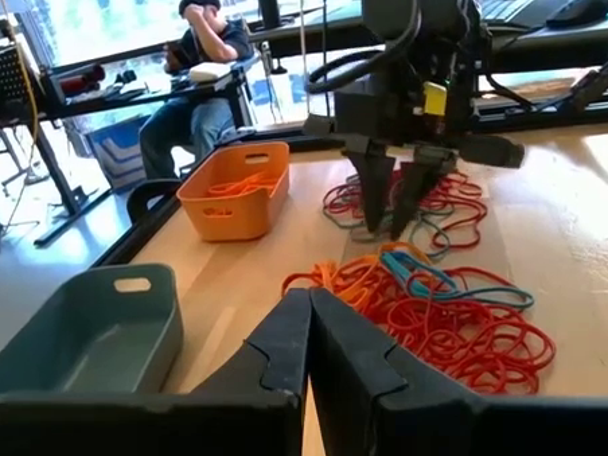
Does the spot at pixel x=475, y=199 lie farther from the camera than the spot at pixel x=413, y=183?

yes

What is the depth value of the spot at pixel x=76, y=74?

217.5 cm

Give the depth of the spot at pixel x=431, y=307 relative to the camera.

31.9 cm

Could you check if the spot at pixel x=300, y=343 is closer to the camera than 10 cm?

yes

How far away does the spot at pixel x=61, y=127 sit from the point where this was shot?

304.5 cm

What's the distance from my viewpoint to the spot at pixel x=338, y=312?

8.8 cm

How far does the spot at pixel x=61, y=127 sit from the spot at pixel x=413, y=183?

333.5 cm

